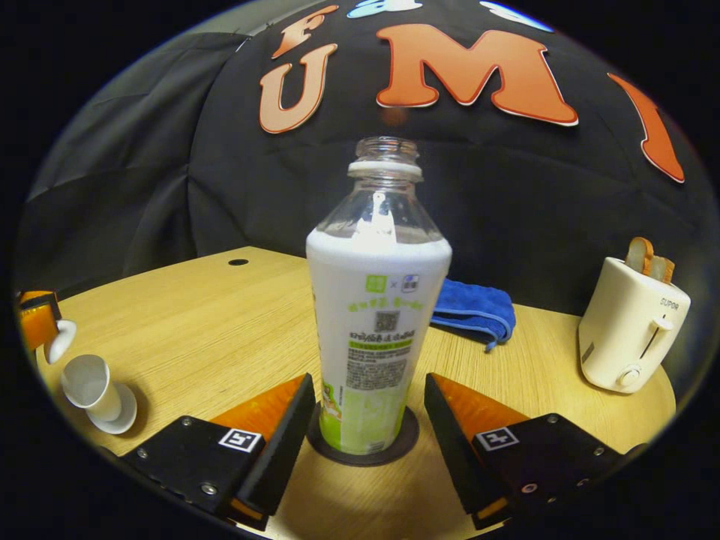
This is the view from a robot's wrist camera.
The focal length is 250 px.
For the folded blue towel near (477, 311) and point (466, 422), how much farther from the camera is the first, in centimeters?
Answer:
21.5 cm
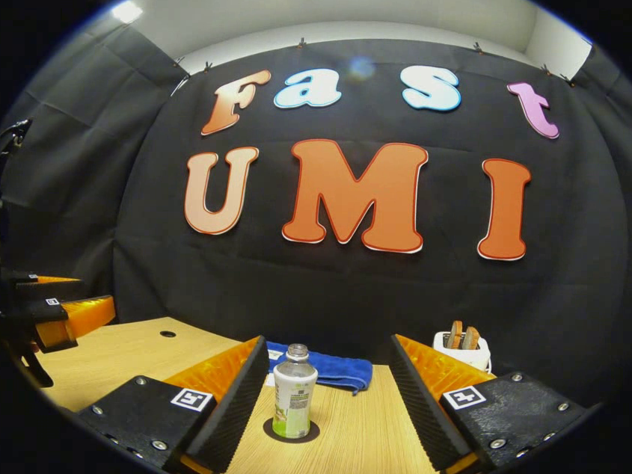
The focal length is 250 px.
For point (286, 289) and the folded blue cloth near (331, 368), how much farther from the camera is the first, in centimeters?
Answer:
11.3 cm
